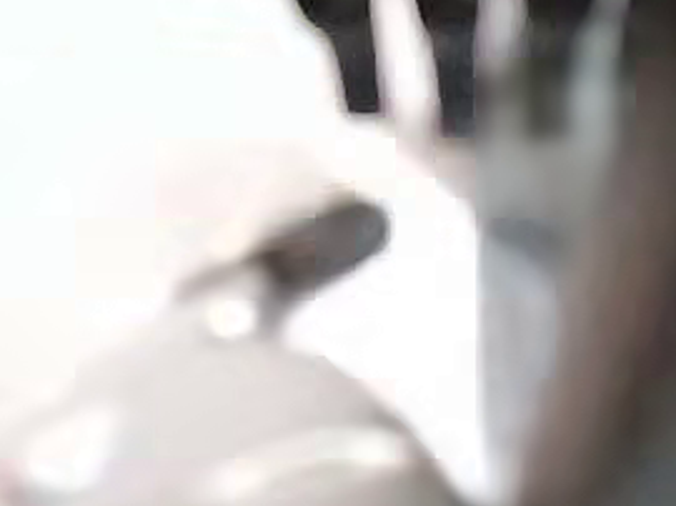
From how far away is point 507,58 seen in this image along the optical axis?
0.164 meters

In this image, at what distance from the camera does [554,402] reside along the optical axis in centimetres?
8.0

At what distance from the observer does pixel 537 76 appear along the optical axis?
0.494 ft

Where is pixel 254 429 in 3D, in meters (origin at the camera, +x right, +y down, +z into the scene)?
(-0.012, 0.027, 0.126)

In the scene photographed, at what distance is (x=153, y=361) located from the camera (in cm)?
16.3

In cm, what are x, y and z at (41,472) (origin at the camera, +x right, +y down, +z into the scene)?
(-4.8, 3.7, 14.6)

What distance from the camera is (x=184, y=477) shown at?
0.125m

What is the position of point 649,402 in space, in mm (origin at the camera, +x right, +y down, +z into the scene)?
(28, 14, 66)

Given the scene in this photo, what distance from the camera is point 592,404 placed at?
0.074 metres

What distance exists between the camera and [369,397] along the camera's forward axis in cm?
12.7

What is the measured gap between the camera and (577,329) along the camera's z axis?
7.4cm

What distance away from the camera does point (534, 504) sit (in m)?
0.093
